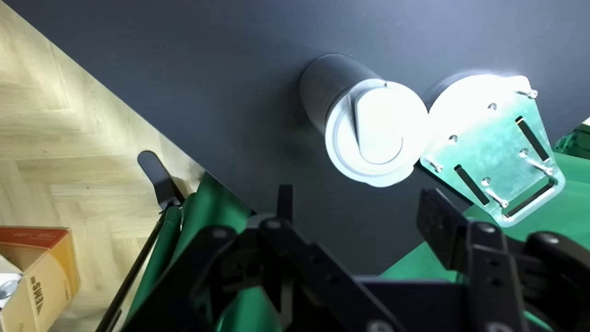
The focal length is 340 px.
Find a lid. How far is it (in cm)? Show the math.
Pixel: (344, 147)
Opposite edges: (360, 181), (393, 82)
Span in the image = sqrt((393 - 360)^2 + (181 - 82)^2) = 104 px
True span: about 8.6 cm
Distance = focal length * true span / span in the image = 340 * 8.6 / 104 = 28.1 cm
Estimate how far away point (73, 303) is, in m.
1.559
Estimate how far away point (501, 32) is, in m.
0.484
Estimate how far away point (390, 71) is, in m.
0.496
